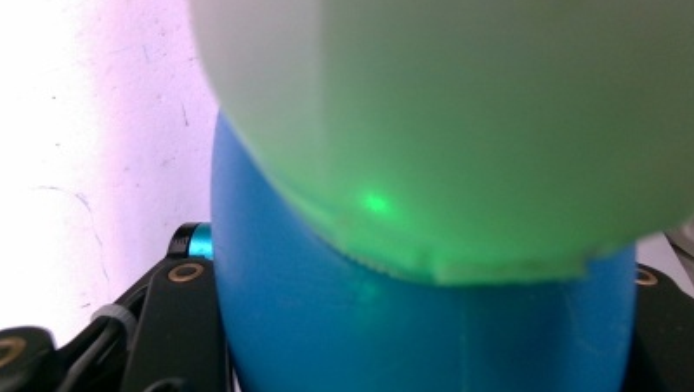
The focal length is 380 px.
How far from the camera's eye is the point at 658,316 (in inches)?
2.54

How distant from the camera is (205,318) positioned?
0.067 meters

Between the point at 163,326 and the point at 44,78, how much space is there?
25.0 cm

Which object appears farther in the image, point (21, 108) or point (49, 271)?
point (21, 108)

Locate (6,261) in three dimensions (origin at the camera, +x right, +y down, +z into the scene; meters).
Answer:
(-0.185, 0.035, 0.207)

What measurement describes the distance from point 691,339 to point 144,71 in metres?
0.274

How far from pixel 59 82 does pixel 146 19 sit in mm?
66

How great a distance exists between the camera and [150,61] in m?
0.239

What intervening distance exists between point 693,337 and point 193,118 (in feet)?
0.774

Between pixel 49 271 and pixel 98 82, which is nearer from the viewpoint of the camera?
pixel 49 271

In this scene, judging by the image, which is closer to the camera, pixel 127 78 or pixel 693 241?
pixel 127 78

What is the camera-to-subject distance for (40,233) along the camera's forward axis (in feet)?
0.691

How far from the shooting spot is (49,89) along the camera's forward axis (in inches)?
9.20

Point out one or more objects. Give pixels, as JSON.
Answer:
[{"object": "cap", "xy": [472, 111]}]

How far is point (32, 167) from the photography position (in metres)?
0.221

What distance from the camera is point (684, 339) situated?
0.197ft

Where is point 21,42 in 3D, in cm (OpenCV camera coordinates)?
(-20.6, -9.7, 24.2)

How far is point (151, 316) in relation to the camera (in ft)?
0.219
